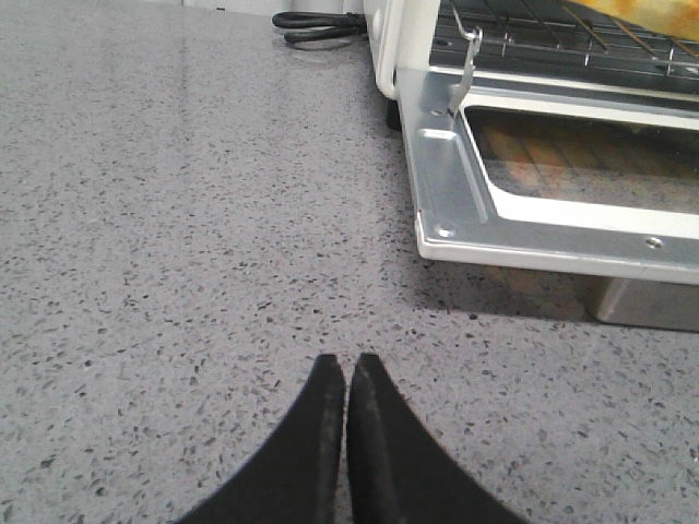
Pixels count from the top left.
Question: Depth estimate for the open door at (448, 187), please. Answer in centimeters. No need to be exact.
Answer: 20

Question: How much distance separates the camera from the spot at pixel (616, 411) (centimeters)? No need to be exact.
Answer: 17

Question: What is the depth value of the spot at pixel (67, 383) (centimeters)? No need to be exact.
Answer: 16

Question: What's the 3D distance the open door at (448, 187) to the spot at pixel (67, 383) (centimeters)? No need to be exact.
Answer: 14

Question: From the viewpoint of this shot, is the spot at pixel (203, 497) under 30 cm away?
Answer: Yes

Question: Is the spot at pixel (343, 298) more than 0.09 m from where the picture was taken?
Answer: Yes

